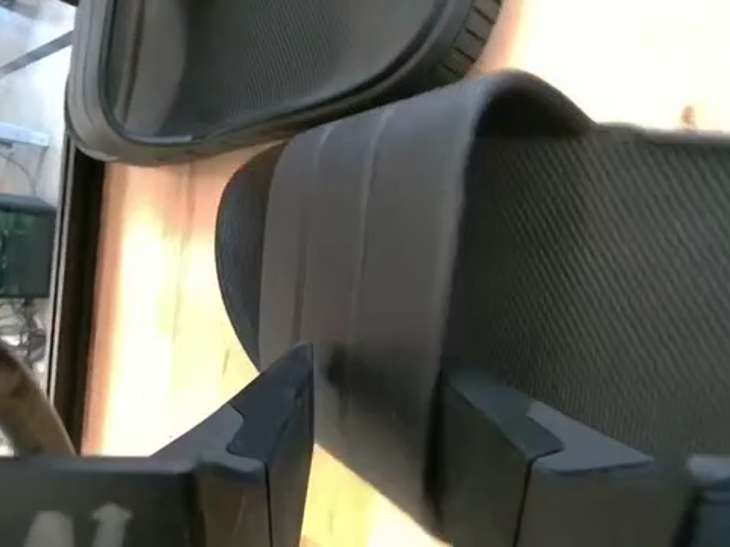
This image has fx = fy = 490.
Please estimate the fingertips' distance from the black slide at (204,78). 14.7 cm
